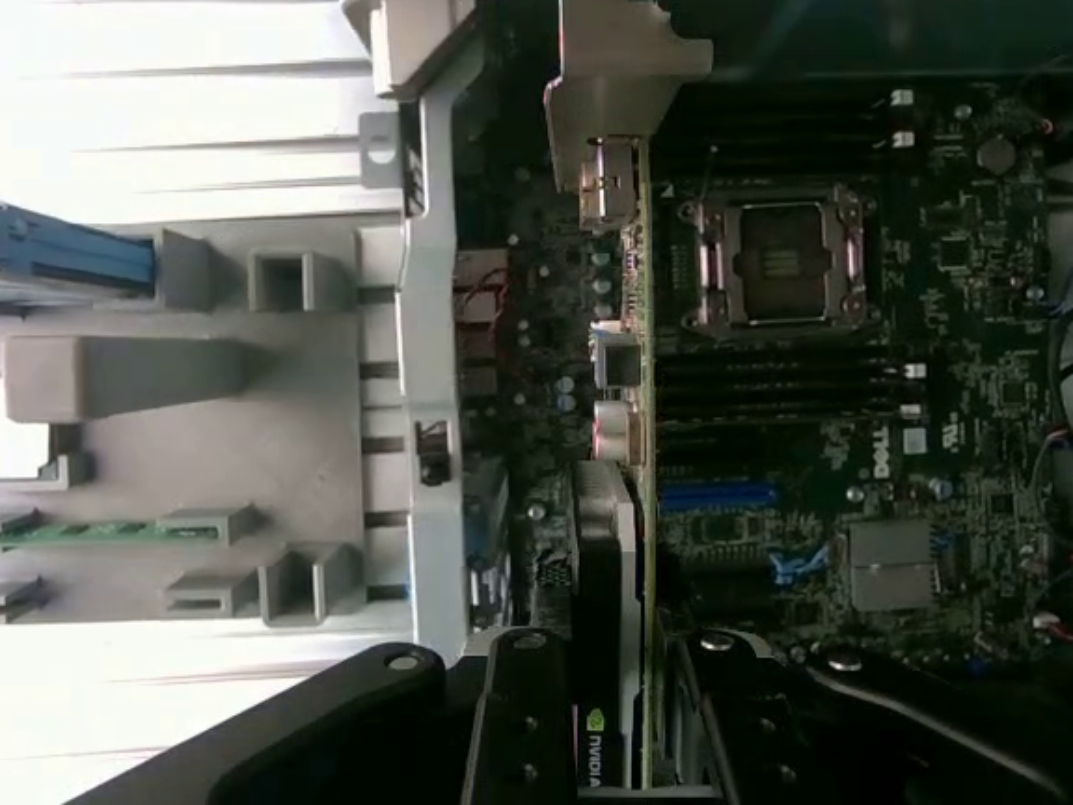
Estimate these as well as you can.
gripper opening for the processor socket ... 3in
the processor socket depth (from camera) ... 15in
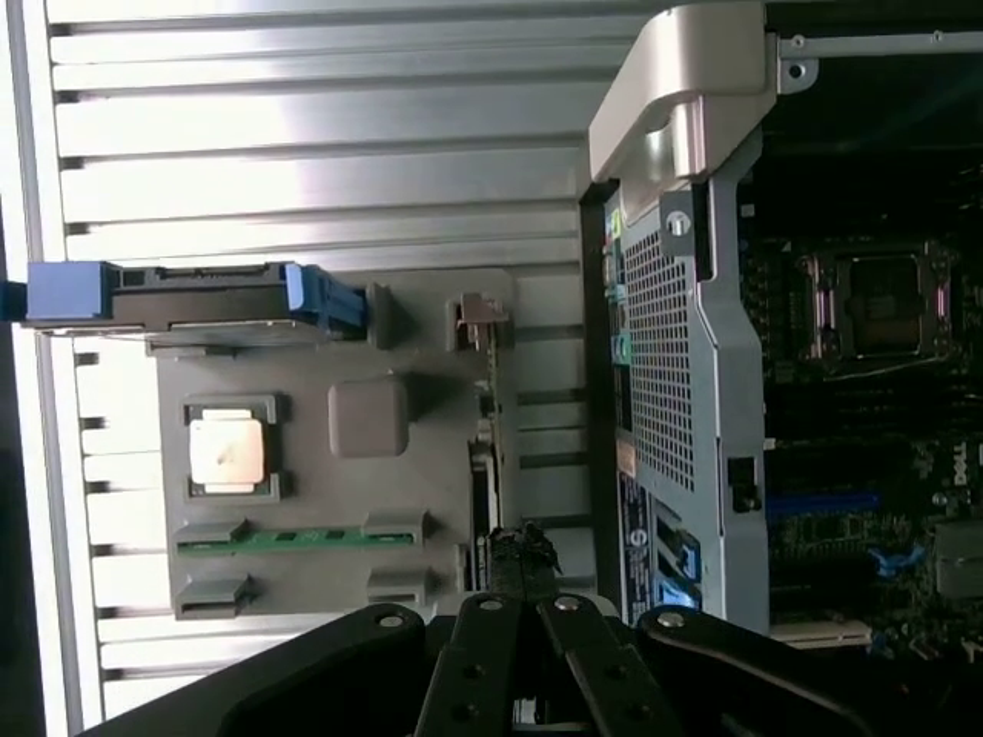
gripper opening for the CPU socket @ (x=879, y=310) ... 3in
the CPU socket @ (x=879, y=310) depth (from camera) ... 14in
